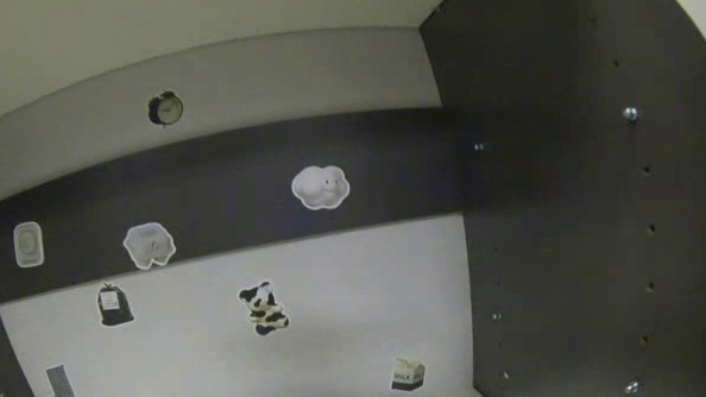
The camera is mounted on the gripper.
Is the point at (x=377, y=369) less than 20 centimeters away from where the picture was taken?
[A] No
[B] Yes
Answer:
A
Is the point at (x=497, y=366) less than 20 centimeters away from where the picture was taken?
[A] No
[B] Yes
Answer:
A
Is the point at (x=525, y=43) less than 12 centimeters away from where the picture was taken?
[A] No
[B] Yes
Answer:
A
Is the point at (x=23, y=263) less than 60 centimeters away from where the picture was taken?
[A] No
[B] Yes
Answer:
B
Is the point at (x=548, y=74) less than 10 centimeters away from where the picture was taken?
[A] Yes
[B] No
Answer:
B
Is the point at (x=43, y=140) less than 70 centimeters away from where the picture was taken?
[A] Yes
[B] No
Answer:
A
